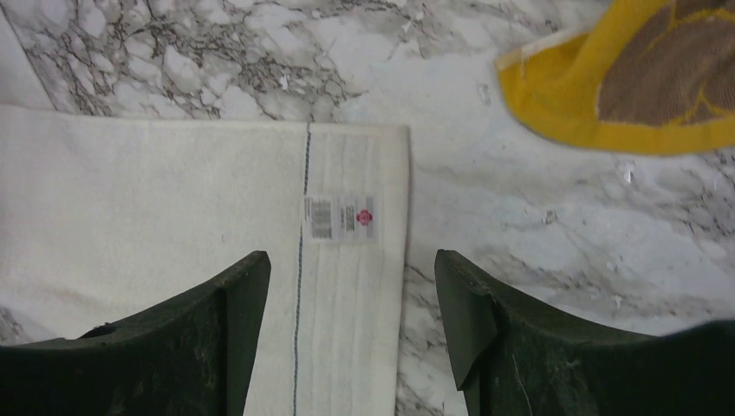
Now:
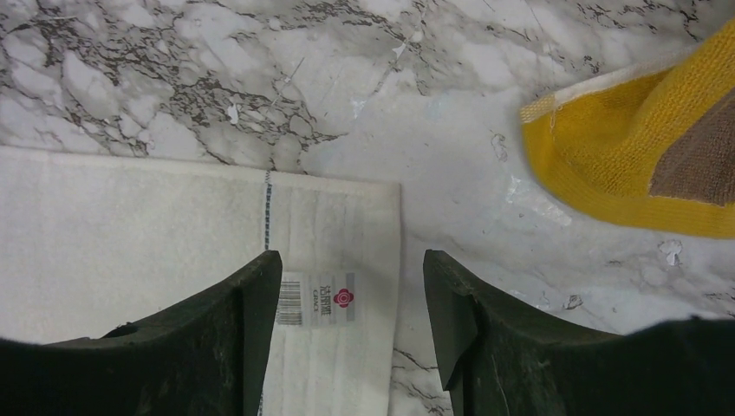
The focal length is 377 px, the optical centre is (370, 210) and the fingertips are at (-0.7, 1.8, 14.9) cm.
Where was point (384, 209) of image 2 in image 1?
[395, 146]
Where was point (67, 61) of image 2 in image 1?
[167, 52]
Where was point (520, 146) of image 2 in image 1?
[499, 91]
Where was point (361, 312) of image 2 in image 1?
[378, 229]
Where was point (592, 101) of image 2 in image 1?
[552, 52]
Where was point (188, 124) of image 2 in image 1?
[251, 92]
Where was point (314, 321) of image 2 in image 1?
[341, 235]
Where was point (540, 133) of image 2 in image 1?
[513, 79]
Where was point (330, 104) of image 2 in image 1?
[355, 70]
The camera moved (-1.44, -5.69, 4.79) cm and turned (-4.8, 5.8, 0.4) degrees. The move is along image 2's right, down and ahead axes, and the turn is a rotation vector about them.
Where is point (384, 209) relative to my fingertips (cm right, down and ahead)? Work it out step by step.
Same point in image 1: (395, 146)
Lens distortion: small
Without the rotation = (395, 146) rotated by (4.8, -5.8, -0.4) degrees = (356, 113)
Shift in y = 113 - 209 = -96 px
Pixels from centre = 113 - 210 = -97 px
Depth = (focal length × move down - pixels from centre × move ahead) / shift = (377 × (-5.69) - (-97) × 4.79) / (-96) = (-2145.13 - (-464.63)) / (-96) = -1680.5 / (-96) = 17.5 cm
Right of the camera = (x - centre x) × depth / focal length = (384 - 370) × 17.5 / 377 = 0.6 cm
Down from the camera = (y - centre y) × depth / focal length = (209 - 210) × 17.5 / 377 = 0.0 cm
Offset = (right, down, depth) - fingertips = (0.6, 0.0, 17.5) - (-0.7, 1.8, 14.9) = (1.3, -1.8, 2.6) cm
Would the fingertips close on that exact spot? no
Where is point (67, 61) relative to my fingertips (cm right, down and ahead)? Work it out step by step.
Same point in image 1: (167, 52)
Lens distortion: small
Without the rotation = (167, 52) rotated by (4.8, -5.8, -0.4) degrees = (103, 3)
Shift in y = 3 - 61 = -58 px
Pixels from centre = 3 - 210 = -207 px
Depth = (focal length × move down - pixels from centre × move ahead) / shift = (377 × (-5.69) - (-207) × 4.79) / (-58) = (-2145.13 - (-991.53)) / (-58) = -1153.6 / (-58) = 19.9 cm
Right of the camera ≈ -16.2 cm
Down from the camera ≈ -8.1 cm
Offset = (right, down, depth) - fingertips = (-16.2, -8.1, 19.9) - (-0.7, 1.8, 14.9) = (-15.5, -9.9, 5.0) cm
Would the fingertips close on that exact spot? no
